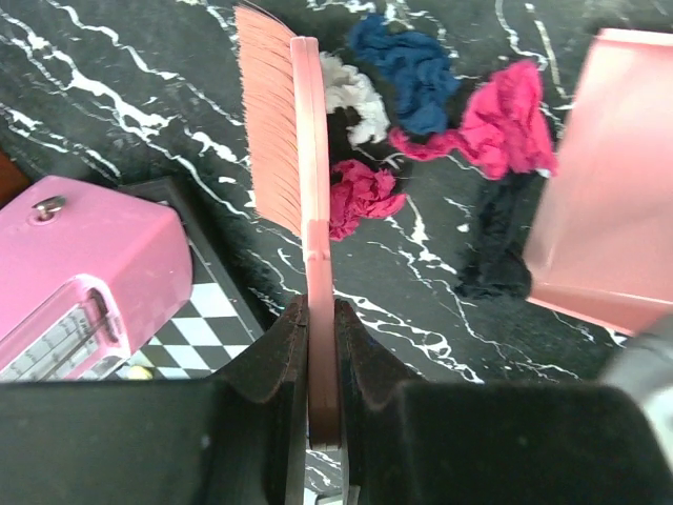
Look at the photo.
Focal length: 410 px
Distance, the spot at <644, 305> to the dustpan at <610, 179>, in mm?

Approximately 84mm.

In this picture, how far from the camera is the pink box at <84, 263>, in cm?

Approximately 22.8cm.

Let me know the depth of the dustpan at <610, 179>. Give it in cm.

Approximately 19.8cm.

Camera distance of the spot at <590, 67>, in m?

Approximately 0.172m.

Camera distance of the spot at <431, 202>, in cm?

Approximately 23.5cm.

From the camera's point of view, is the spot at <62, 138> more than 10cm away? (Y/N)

Y.

